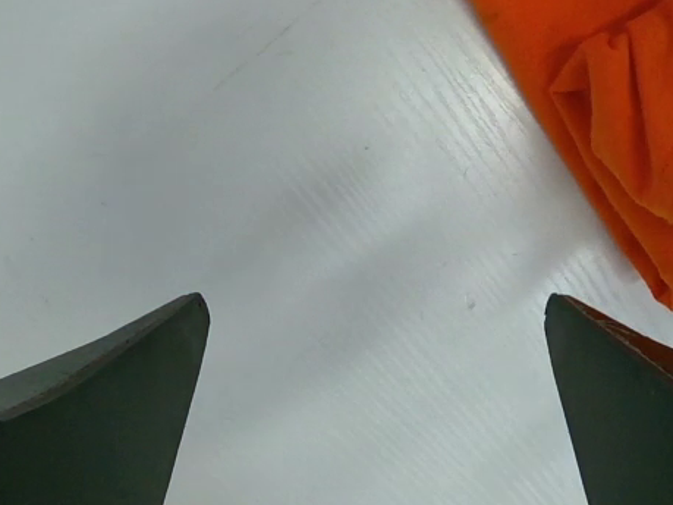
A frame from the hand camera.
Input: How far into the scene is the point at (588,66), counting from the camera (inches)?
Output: Estimated at 7.6 in.
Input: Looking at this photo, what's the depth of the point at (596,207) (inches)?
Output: 9.2 in or so.
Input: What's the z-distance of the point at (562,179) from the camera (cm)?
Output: Looks like 23.6 cm.
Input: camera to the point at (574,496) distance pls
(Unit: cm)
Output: Approximately 27.4 cm.
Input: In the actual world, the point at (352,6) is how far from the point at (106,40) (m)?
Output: About 0.098 m apart.
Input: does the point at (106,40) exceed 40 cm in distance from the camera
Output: No
